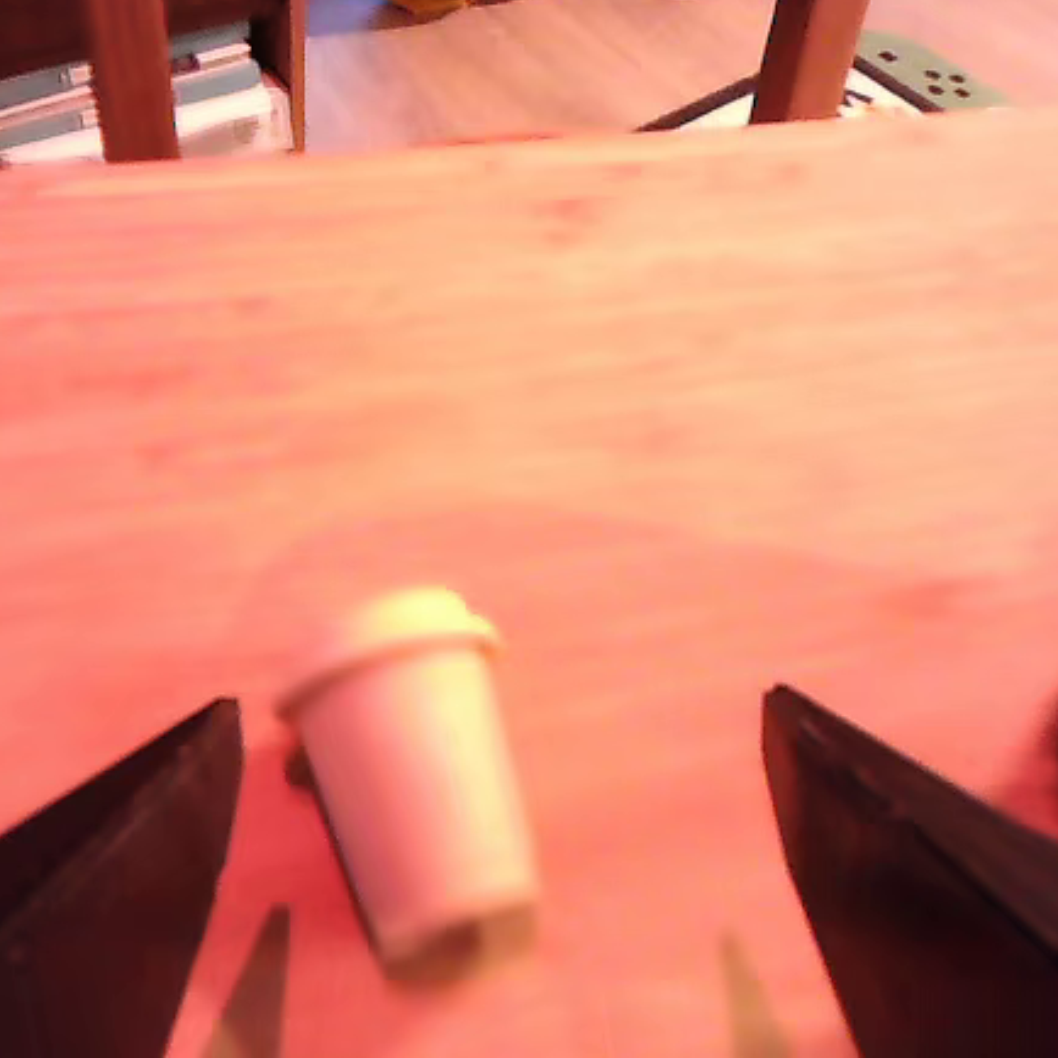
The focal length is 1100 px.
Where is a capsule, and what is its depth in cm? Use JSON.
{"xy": [410, 771], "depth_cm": 15.2}
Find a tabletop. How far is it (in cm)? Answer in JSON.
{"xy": [693, 403], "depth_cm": 24.4}
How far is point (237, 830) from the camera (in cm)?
17.3
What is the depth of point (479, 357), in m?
0.246
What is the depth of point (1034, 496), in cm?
23.7
